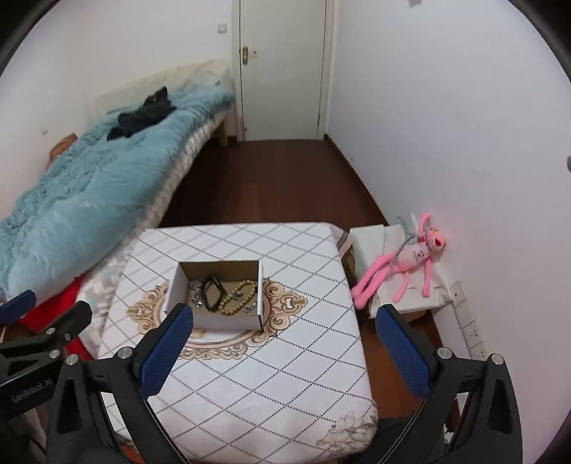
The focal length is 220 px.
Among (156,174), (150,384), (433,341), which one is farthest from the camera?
(433,341)

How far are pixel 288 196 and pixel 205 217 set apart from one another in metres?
0.560

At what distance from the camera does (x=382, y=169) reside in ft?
3.712

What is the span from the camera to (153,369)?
0.207 feet

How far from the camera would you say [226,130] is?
1953mm

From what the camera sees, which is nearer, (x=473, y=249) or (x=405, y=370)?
(x=405, y=370)

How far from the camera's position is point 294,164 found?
1759 mm

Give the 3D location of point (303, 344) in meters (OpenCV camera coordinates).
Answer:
(0.036, 0.188, 0.376)

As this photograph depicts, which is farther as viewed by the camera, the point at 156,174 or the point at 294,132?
the point at 294,132

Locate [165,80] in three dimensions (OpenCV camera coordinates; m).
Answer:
(-1.097, -1.503, 1.395)

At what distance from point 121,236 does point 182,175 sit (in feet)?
1.554

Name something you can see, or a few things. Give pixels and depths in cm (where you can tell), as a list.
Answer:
- black band (213, 292)
- blue duvet (82, 200)
- wooden bead bracelet (238, 300)
- pink plush toy (403, 261): 76.8 cm
- white cardboard box (228, 321): 35.9 cm
- silver chain (195, 293)

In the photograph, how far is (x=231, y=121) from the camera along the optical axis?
1.936m

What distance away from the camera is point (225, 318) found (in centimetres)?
34.8

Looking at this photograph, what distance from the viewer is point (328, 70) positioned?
5.252 feet

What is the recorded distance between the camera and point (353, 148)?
150.4 centimetres

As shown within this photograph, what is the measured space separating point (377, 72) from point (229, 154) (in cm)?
145.6

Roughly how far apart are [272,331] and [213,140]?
2.177 metres
